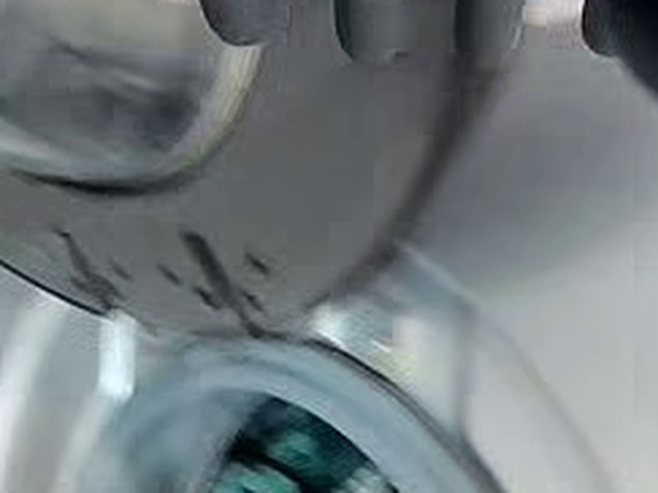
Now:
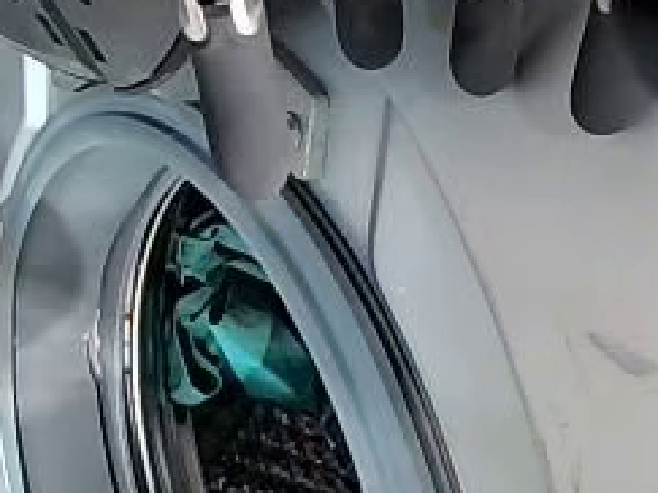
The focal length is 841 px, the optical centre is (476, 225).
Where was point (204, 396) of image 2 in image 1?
out of view
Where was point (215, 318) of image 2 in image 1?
out of view
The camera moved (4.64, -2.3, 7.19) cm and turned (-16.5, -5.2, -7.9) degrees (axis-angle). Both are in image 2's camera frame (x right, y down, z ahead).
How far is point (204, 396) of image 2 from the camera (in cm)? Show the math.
Match in image 1: out of view, so can't triangulate
Depth ≈ 48.6 cm
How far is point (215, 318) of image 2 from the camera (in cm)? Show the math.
Match in image 1: out of view, so can't triangulate
Depth ≈ 47.0 cm
